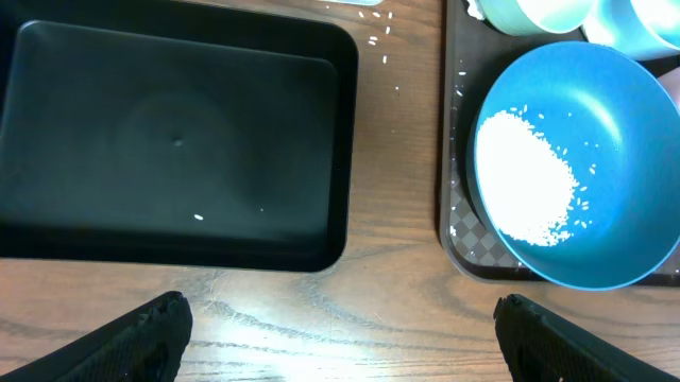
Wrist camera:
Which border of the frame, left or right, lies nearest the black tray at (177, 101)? Left.
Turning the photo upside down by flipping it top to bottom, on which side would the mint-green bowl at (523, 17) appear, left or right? Right.
